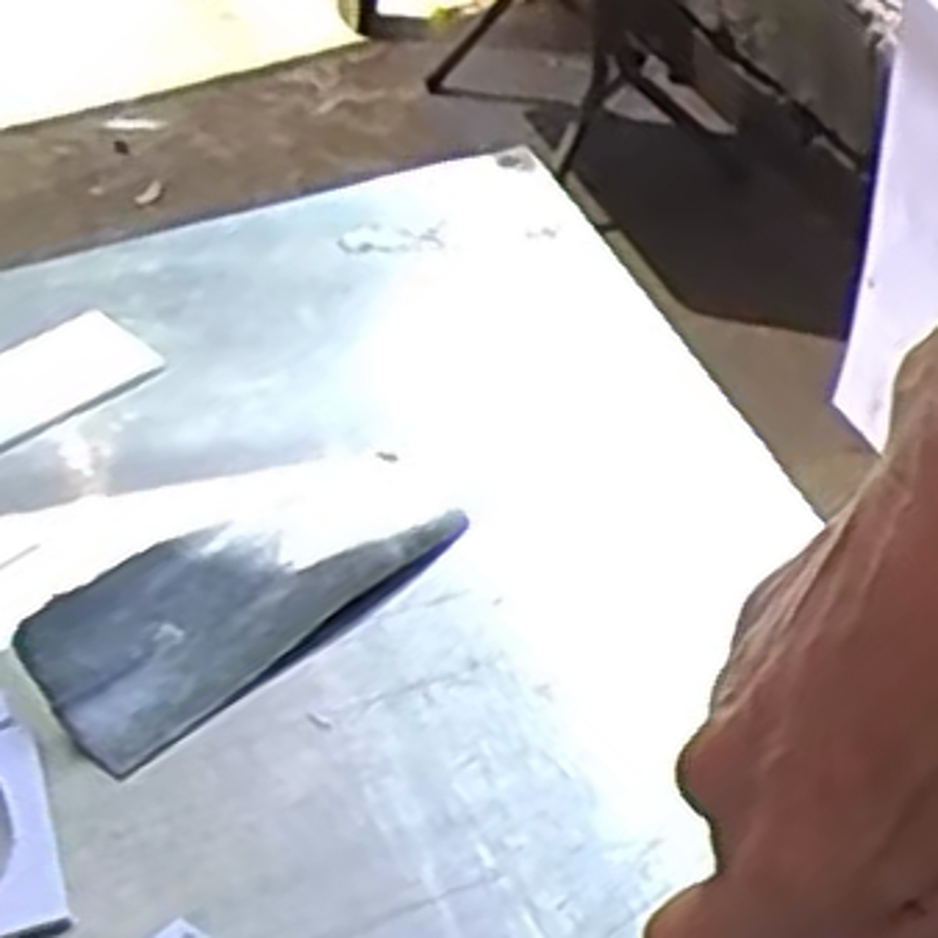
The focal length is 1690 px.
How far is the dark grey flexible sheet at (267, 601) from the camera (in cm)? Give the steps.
Edges: (57, 720), (421, 470)
Physical size ≈ 13.3 cm
Size in pixels = √((421 - 57)² + (720 - 470)²) = 442 px
Distance = focal length · physical size / size in pixels = 1690 · 13.3 / 442 = 50.9 cm
